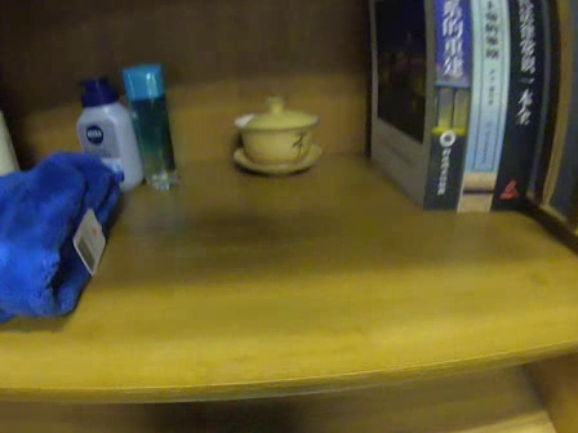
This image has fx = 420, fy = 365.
Q: Which one is closer to the lens, the saucer at [281, 169] or the countertop at [289, 302], in this image? Answer in a sentence.
A: Of the saucer at [281, 169] and the countertop at [289, 302], the lower depth value goes to the countertop.
Q: Quick one: depth of point [423, 285], in millimetres? Tell me briefly.
A: The distance between the lens and point [423, 285] is 254 mm.
Q: depth of point [306, 358]
(Unit: millimetres) Answer in a sentence.
A: The estimated depth of point [306, 358] from the camera is 197 mm.
Q: What is the depth value of the slim teal bottle at [151, 125], in millimetres? Answer in a sentence.
A: The camera's distance to the slim teal bottle at [151, 125] comes out to 400 mm.
Q: What's the camera's distance to point [102, 133], in millimetres? Answer in a sentence.
A: In this image, the depth of point [102, 133] is roughly 397 mm.
Q: Can you tell how far point [8, 355] is from the camera, in millimetres? Tell me briefly.
A: The camera sees point [8, 355] at a depth of 196 mm.
Q: depth of point [530, 228]
(Unit: millimetres) Answer in a sentence.
A: In this image, the depth of point [530, 228] is roughly 329 mm.
